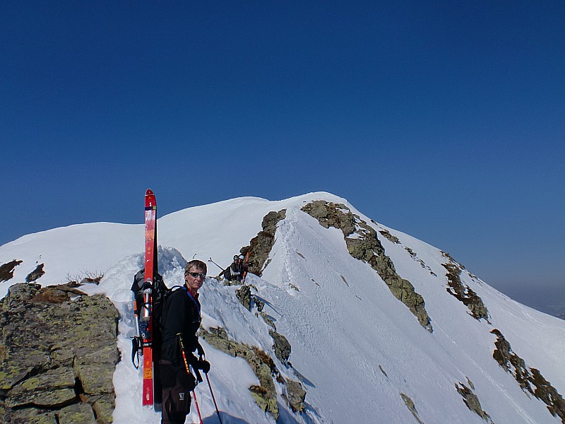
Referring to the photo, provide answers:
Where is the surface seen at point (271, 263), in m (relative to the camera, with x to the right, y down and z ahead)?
(-0.79, 3.76, 28.08)

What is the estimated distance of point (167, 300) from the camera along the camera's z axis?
18.2 ft

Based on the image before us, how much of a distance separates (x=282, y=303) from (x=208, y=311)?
8.51 m

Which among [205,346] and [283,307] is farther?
[283,307]

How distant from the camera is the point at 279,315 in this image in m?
18.2

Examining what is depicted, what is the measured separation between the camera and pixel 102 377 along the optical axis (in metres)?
7.06

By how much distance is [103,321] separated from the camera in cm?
814

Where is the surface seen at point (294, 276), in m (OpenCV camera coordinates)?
(0.75, 4.16, 24.95)

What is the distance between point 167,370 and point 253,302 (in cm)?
1116

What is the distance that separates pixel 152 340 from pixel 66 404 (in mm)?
2542

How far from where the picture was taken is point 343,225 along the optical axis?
4031 centimetres

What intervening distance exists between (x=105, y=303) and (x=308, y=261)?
2075 centimetres

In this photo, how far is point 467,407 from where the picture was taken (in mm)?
23047

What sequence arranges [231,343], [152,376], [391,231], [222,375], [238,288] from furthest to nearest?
[391,231]
[238,288]
[231,343]
[222,375]
[152,376]

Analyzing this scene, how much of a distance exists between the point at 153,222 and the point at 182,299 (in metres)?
2.82

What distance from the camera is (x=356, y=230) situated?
39.7 metres

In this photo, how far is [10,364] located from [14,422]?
3.38 ft

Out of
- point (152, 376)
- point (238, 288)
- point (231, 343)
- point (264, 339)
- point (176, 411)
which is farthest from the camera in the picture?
point (238, 288)

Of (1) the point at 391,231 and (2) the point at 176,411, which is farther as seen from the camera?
(1) the point at 391,231

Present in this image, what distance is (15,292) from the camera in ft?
27.0

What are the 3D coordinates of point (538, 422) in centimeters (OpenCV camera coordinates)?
(1853, 1526, 2808)

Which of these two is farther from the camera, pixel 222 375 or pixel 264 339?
pixel 264 339

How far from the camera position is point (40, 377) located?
6.93 metres
